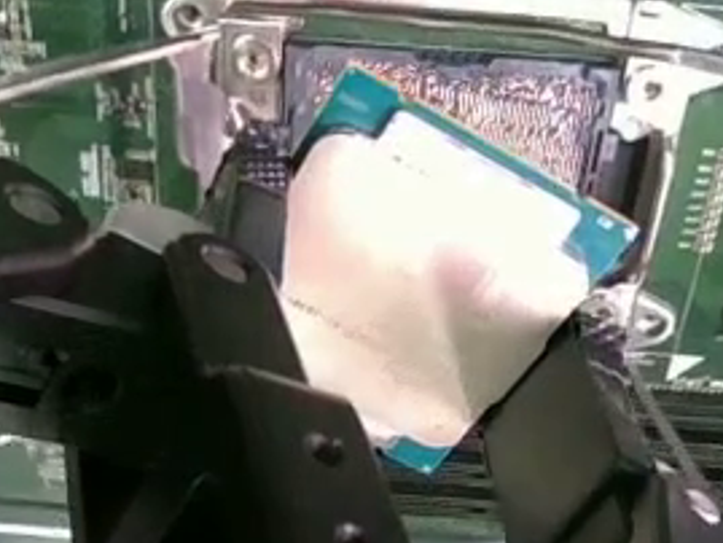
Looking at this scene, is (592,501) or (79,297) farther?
(592,501)

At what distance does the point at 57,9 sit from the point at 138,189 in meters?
0.04

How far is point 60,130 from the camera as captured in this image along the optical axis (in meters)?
0.20

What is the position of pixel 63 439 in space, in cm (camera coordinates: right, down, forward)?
(-3.0, 1.7, 10.4)

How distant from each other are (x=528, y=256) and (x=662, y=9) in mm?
66

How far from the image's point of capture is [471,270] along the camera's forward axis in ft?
0.48

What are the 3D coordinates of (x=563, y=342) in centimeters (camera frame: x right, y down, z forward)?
(2.8, 1.0, 15.0)

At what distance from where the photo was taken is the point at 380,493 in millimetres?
82

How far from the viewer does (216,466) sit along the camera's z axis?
8.4 cm

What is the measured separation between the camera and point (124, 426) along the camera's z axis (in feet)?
0.34

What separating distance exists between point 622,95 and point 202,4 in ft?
0.25

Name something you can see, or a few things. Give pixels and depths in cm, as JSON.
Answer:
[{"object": "cpu", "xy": [428, 291], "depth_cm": 14.7}]

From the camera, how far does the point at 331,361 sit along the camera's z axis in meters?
0.15

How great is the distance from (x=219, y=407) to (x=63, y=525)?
17.8 centimetres

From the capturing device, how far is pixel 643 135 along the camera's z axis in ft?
0.65

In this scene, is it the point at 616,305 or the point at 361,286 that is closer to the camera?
the point at 361,286

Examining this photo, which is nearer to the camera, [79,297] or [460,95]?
[79,297]

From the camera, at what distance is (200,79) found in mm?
193
